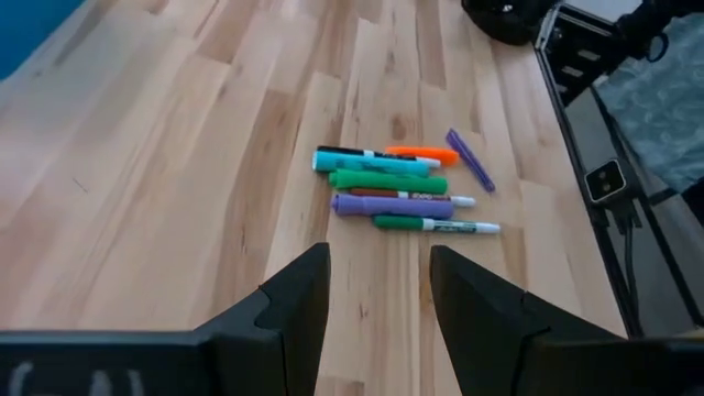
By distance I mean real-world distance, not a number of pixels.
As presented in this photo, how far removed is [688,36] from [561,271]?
2711 millimetres

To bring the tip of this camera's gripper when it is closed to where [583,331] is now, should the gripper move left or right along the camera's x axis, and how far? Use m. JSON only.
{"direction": "right", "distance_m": 0.029}

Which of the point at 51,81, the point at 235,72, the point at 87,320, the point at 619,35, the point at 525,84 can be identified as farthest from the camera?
the point at 619,35

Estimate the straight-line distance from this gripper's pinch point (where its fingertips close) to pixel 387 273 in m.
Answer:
0.208

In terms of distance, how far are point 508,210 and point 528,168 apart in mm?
84

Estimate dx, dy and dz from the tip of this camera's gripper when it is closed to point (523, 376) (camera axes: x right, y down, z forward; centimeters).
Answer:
(1.9, 1.1, -4.9)

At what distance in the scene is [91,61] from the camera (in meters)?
0.337

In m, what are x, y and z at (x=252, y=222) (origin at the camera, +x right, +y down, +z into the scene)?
(-0.085, 0.018, 0.300)

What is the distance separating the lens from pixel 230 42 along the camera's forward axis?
1.331 ft

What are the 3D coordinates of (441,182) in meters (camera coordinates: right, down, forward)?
(0.090, -0.020, 0.366)

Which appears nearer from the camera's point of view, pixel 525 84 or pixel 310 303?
pixel 310 303

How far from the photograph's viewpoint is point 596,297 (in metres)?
0.367

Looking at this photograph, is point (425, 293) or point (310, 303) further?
point (425, 293)

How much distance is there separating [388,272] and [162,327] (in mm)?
178

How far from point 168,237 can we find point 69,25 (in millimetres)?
257

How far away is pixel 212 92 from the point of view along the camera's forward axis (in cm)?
36.0

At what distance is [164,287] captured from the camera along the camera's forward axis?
10.01 inches

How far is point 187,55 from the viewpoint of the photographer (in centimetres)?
37.5

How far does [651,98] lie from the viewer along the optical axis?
229.1 centimetres

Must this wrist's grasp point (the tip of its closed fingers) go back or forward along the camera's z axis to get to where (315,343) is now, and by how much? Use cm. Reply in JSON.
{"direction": "back", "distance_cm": 2.7}

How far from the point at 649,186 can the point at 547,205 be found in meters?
2.449

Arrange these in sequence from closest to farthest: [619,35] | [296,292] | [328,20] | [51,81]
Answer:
[296,292] < [51,81] < [328,20] < [619,35]

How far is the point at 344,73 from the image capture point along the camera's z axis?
17.18 inches

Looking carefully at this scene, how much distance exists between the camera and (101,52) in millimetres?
346

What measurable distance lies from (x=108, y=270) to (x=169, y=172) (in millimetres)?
92

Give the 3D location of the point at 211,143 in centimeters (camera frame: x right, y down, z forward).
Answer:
(-13.1, -5.4, 32.8)
